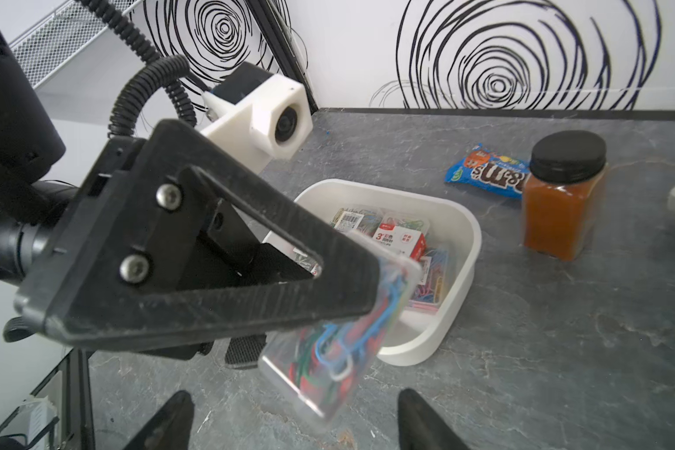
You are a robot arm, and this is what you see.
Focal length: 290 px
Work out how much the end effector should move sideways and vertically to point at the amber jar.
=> Shift 20.6 cm right and 0.6 cm up.
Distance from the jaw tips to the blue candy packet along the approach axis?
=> Looks like 27.4 cm.
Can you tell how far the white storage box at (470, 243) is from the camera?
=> Estimated at 27.4 cm.
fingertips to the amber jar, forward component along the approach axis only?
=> About 15.1 cm.
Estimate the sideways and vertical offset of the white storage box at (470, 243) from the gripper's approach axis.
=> Shift 16.2 cm right and 4.4 cm down.
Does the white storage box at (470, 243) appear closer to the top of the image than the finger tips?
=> Yes.
